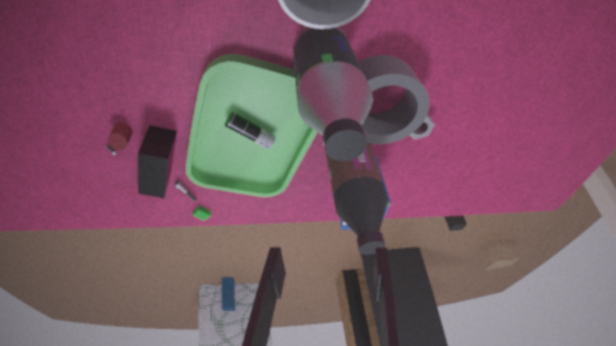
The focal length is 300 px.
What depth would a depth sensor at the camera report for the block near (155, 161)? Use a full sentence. The block near (155, 161) appears at a camera distance of 31.9 cm.
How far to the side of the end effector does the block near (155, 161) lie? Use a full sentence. Lining my fingers up with the block near (155, 161) takes a sideways move of 23.7 cm to the left.
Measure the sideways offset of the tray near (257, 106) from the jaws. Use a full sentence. Lining my fingers up with the tray near (257, 106) takes a sideways move of 10.9 cm to the left.
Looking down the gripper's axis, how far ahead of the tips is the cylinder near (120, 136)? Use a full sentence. Ignoring sideways offset, the cylinder near (120, 136) is ahead of the fingertips along the gripper's pointing direction by 21.3 cm.
